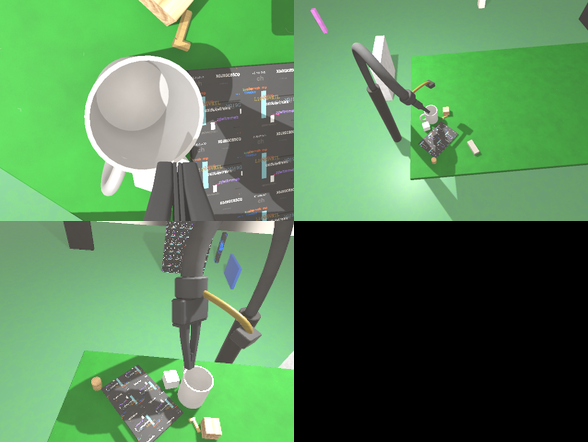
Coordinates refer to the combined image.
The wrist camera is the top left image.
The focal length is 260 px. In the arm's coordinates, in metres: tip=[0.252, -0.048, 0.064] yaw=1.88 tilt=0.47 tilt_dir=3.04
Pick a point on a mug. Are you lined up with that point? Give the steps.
Mug: at (142, 117)
Going straight down, the gripper lands at: (146, 121)
Offset right in the image ≈ -0.005 m
Offset up in the image ≈ 0.005 m
Image right, in the arm's axes = (cos(yaw), sin(yaw)) = (cos(1.88), sin(1.88)) = (-0.304, 0.953)
Image up, in the arm's axes = (-sin(yaw), cos(yaw)) = (-0.953, -0.304)
Move = offset right * image right + offset up * image up = -0.005 * (-0.304, 0.953) + 0.005 * (-0.953, -0.304) = (-0.003, -0.006) m
Target = tip + move = (0.252, -0.048) + (-0.003, -0.006) = (0.249, -0.054) m
Length of the move = sqrt((-0.003)^2 + (-0.006)^2) = 0.007 m
Lined up (within 0.02 m)? 0.007 < 0.02, so yes
